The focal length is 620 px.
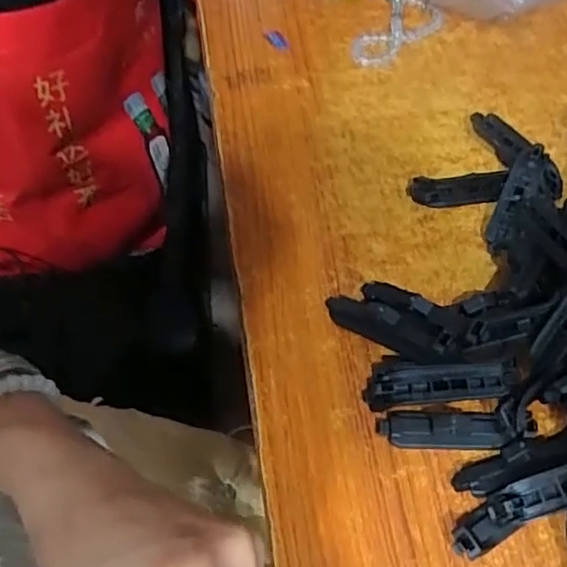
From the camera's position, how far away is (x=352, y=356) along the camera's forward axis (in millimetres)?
325

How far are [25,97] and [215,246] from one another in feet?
2.11

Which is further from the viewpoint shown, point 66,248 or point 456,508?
point 66,248

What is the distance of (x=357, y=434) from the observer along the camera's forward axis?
300mm

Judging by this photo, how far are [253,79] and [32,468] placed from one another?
0.30 metres

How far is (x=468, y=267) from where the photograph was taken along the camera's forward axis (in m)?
0.35

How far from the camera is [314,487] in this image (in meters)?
0.29

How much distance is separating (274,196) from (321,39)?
0.481ft

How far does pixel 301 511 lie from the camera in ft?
0.92

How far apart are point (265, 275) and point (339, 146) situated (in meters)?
0.11

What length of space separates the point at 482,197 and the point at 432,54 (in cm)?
13.6

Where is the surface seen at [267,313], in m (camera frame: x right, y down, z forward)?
(-0.006, 0.018, 0.344)

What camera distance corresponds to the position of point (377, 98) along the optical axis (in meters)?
0.43

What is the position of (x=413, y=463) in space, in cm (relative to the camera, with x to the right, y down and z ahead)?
(6.5, 8.9, 29.0)

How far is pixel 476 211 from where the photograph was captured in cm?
37.6

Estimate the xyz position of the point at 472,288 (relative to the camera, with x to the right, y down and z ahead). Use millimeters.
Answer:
(110, 4, 346)

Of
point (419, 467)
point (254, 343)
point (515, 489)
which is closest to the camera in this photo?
point (515, 489)

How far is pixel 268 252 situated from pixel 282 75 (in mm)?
143

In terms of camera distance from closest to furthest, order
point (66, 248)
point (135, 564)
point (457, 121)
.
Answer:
1. point (135, 564)
2. point (457, 121)
3. point (66, 248)

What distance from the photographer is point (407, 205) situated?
0.38 m

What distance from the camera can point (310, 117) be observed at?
42.3cm

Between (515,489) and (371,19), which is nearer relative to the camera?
(515,489)

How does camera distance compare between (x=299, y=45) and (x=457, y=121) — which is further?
(x=299, y=45)
